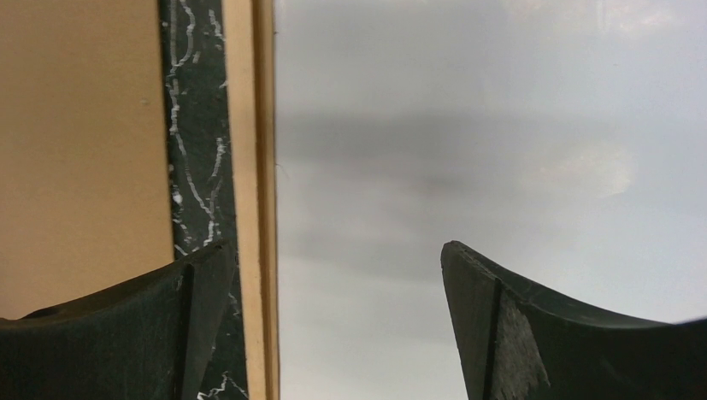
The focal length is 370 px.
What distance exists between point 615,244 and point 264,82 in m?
0.203

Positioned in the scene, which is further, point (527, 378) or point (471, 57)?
point (471, 57)

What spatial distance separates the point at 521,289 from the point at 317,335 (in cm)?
21.0

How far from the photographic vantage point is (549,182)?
7.40 inches

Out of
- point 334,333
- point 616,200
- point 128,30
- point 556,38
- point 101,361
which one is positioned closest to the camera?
point 101,361

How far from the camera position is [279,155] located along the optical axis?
221 millimetres

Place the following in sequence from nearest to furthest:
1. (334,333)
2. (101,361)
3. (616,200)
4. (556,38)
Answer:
(101,361), (556,38), (616,200), (334,333)

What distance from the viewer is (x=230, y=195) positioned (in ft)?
0.796

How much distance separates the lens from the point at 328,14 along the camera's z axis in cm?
18.3

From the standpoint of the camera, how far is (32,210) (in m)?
0.298

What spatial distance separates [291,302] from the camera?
267mm

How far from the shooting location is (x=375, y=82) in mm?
191

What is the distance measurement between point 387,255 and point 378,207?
33 millimetres

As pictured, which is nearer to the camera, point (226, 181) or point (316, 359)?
point (226, 181)

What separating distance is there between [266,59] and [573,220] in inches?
7.13

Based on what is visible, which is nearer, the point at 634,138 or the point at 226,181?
the point at 634,138

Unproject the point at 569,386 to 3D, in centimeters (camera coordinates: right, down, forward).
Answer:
(3.8, 3.3, 6.3)

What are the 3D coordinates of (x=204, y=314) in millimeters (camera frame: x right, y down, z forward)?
(-48, 37, 119)

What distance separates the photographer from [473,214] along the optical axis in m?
0.205

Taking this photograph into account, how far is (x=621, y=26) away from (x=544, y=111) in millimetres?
43

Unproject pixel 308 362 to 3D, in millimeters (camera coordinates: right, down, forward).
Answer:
(-35, 128, 288)

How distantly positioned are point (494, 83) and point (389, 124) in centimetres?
5.5

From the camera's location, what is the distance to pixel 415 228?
0.218 m
